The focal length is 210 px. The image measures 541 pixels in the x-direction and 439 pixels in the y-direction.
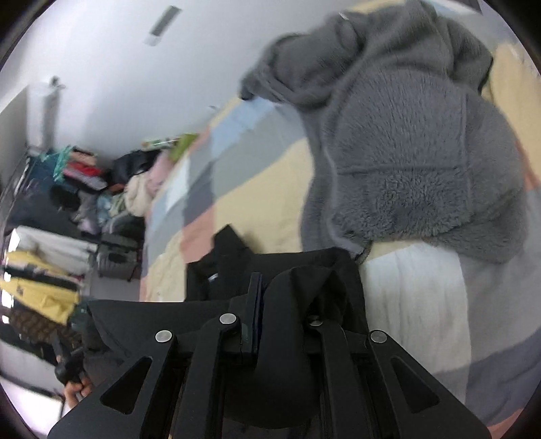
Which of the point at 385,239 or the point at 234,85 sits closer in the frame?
the point at 385,239

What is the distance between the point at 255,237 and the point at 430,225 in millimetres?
300

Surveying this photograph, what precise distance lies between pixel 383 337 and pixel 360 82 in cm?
25.1

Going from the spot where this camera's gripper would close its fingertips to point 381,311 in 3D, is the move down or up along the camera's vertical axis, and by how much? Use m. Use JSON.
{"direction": "down", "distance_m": 0.064}

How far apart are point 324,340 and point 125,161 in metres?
2.083

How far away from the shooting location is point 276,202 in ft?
1.236

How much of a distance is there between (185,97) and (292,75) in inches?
57.20

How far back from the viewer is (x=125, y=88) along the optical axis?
1065 mm

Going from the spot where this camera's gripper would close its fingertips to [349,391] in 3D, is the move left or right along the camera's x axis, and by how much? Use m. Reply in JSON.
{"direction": "right", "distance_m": 0.022}

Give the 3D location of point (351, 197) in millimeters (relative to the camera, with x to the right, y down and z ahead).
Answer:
(95, -32, 223)

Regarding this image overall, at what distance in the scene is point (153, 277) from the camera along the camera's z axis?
0.769 metres

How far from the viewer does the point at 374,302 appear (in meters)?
0.211

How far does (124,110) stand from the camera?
1.229m

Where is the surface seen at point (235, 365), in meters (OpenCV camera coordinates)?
(-0.013, 0.055, 0.067)

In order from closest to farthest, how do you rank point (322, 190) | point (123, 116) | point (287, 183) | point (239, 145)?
point (322, 190)
point (287, 183)
point (239, 145)
point (123, 116)

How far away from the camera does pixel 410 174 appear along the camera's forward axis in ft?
0.502

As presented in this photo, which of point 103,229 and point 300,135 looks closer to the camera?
point 300,135

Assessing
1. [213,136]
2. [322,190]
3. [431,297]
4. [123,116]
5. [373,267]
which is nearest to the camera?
[431,297]

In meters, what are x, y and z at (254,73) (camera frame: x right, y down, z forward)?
(-0.039, -0.430, 0.469)

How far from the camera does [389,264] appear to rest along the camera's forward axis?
0.690 ft

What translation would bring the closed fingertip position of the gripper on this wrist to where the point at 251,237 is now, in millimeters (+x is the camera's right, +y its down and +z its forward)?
(-34, -12, 271)

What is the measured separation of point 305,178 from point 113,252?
6.151ft

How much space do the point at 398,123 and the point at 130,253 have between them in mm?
2053

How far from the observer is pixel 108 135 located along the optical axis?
1362 mm

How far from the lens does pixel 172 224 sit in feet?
2.362

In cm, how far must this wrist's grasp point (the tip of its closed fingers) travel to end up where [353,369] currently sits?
8.4

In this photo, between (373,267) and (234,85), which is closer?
(373,267)
